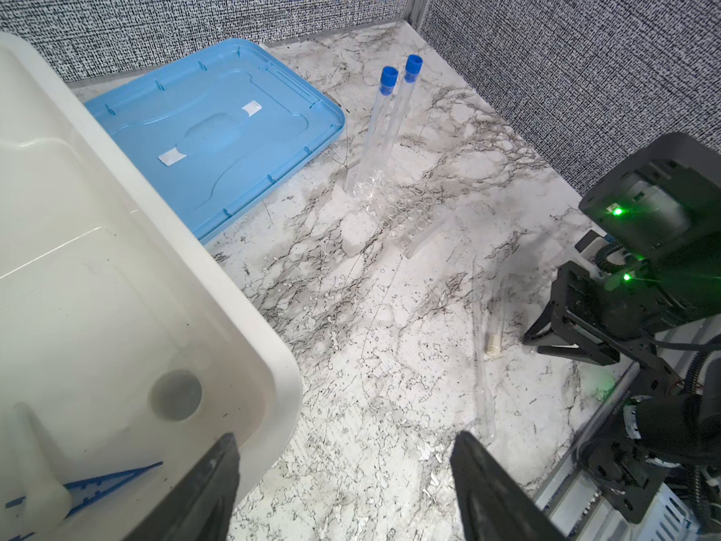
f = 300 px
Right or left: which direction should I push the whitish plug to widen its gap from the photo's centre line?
right
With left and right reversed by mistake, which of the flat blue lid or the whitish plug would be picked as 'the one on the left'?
the whitish plug
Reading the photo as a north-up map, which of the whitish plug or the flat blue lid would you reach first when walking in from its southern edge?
the whitish plug
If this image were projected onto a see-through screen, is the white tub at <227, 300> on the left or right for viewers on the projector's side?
left
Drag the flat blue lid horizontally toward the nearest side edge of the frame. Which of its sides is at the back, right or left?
right
